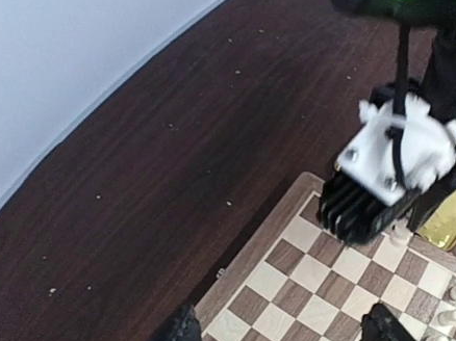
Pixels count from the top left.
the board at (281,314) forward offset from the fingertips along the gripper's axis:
147 millimetres
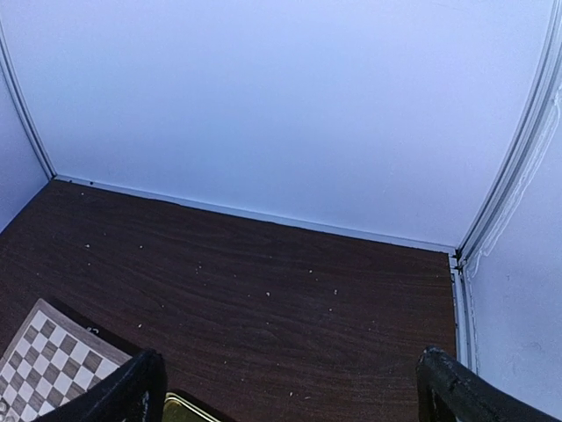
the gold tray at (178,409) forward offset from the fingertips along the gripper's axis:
131 millimetres
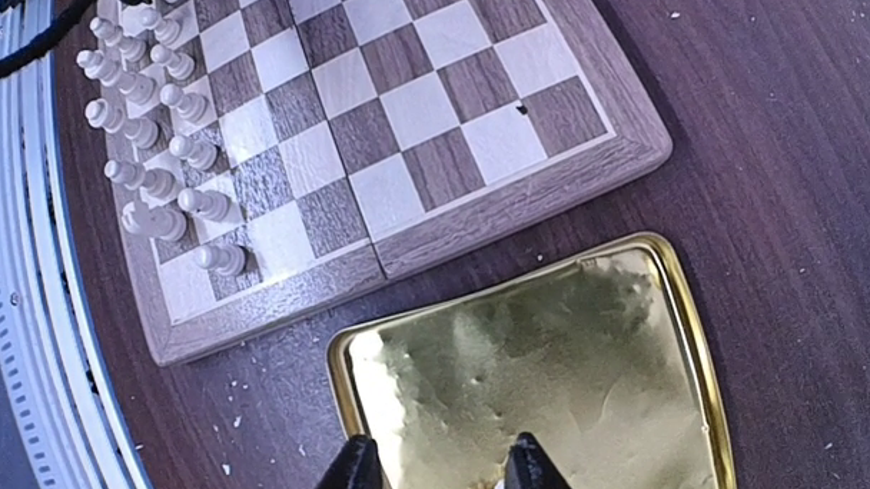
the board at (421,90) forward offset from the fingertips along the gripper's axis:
164 millimetres
